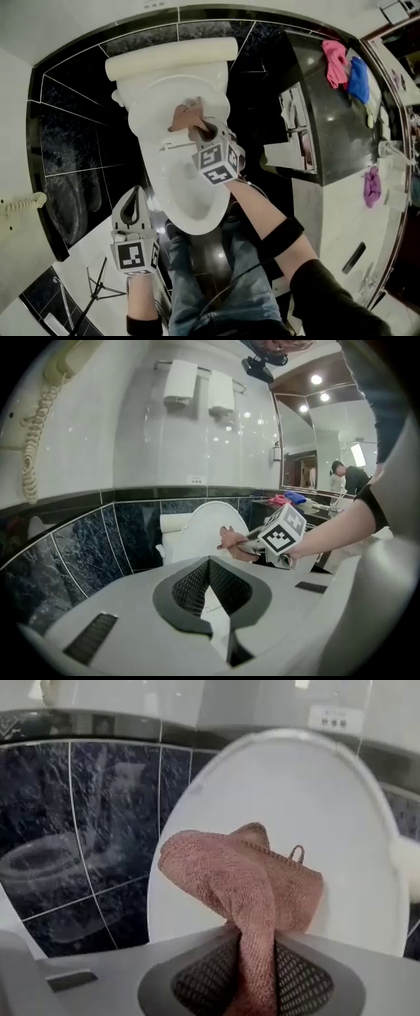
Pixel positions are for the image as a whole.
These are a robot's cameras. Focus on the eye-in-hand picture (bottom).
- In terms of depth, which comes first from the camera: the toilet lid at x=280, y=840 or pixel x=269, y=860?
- pixel x=269, y=860
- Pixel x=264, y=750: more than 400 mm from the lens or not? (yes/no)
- no
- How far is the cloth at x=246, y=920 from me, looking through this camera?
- about 9.3 cm
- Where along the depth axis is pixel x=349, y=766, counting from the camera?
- about 9.4 cm
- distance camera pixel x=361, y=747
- about 18.4 cm
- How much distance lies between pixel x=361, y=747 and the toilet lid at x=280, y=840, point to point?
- about 23.5 cm
